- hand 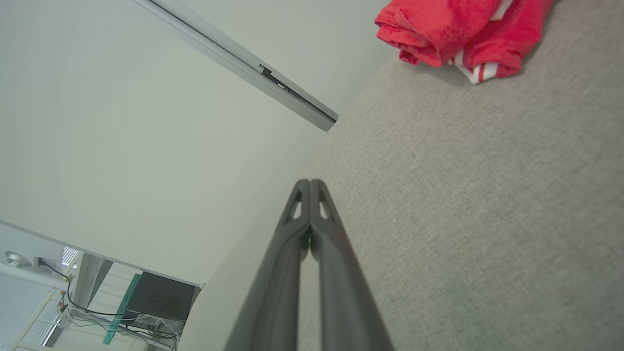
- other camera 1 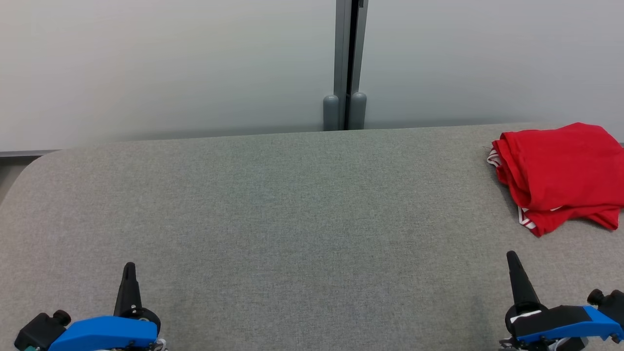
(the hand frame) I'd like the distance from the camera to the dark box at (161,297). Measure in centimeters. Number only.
192.2
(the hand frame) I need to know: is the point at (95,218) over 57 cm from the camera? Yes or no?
Yes.
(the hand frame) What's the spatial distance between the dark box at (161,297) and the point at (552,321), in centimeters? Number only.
239.1
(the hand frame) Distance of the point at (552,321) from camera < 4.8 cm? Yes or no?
No.
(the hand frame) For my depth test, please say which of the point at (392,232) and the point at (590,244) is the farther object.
point at (392,232)
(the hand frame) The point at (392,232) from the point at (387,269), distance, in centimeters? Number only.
2.9
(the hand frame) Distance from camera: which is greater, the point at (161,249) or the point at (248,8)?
point at (161,249)
